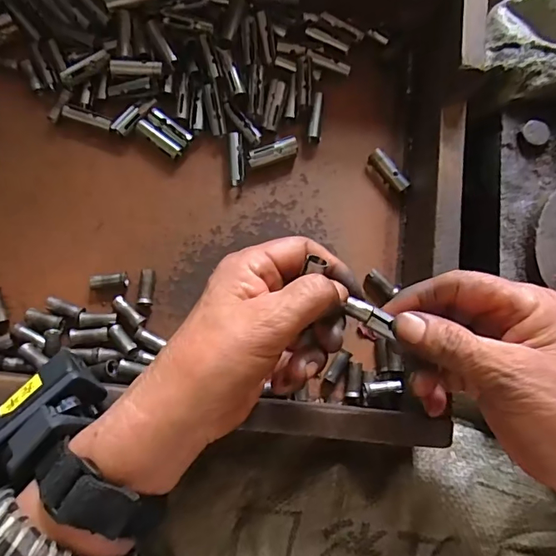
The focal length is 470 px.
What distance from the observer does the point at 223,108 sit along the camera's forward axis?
0.348 metres

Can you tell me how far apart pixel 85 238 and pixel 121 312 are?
6.3 cm

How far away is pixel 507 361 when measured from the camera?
0.717 ft

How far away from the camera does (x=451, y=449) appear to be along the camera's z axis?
0.323 metres

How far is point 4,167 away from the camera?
1.122ft

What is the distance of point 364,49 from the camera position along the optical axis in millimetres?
374

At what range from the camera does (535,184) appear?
0.335 m

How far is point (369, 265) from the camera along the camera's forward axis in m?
0.349

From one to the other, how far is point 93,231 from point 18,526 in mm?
197

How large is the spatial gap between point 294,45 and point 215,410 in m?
0.287

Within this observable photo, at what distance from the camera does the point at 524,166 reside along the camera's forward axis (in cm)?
33.7

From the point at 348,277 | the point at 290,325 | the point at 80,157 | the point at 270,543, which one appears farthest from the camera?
the point at 80,157

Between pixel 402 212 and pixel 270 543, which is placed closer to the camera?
pixel 270 543

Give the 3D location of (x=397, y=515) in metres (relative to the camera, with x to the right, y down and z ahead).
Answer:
(0.079, 0.158, 0.316)

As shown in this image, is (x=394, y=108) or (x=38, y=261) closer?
(x=38, y=261)

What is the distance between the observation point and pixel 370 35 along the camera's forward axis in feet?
1.224

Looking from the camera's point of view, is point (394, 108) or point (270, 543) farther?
point (394, 108)

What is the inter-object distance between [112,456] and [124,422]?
15 millimetres

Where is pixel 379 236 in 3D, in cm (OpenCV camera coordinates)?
(7.6, -3.1, 35.5)

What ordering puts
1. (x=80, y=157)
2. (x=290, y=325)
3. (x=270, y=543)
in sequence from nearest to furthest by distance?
1. (x=290, y=325)
2. (x=270, y=543)
3. (x=80, y=157)

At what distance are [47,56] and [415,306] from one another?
0.316 meters

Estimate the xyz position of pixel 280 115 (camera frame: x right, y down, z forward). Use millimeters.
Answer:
(1, -121, 353)

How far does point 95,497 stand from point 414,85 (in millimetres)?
344
